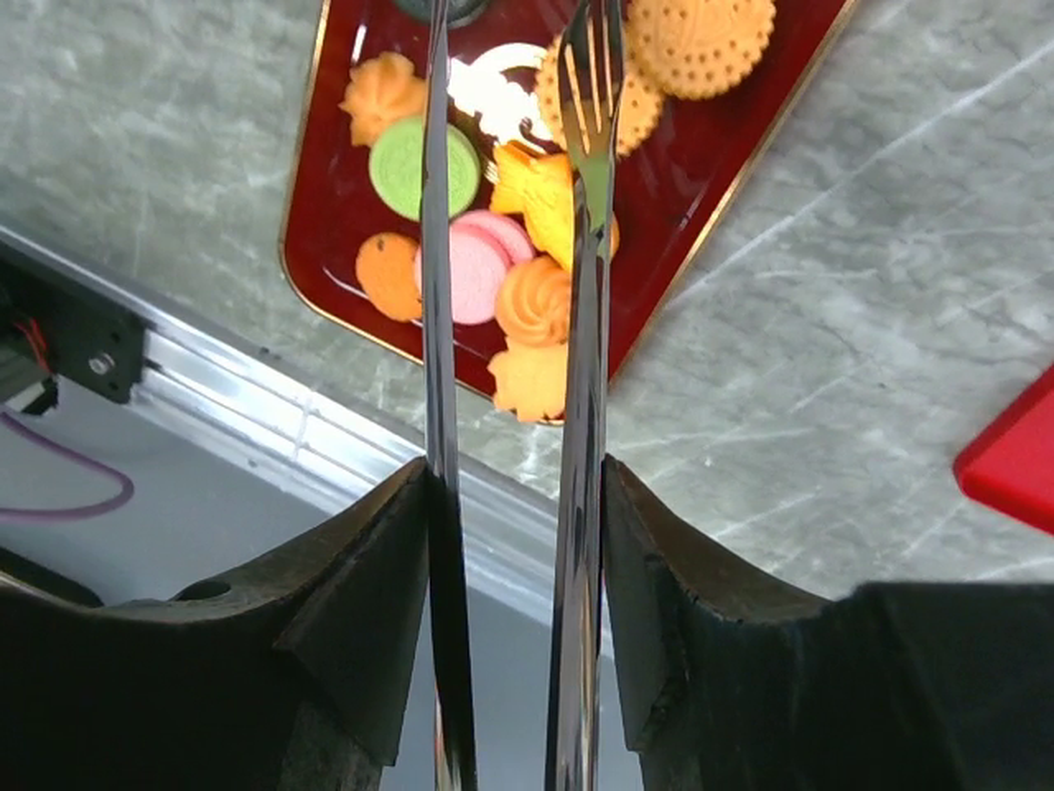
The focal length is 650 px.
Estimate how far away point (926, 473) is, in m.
0.303
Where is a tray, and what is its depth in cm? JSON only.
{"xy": [679, 182], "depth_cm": 25.5}
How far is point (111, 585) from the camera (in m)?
0.531
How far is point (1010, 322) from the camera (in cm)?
25.7
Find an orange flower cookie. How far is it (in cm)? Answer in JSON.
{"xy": [386, 94], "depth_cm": 25.6}
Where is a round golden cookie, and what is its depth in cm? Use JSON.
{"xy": [697, 48], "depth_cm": 21.7}
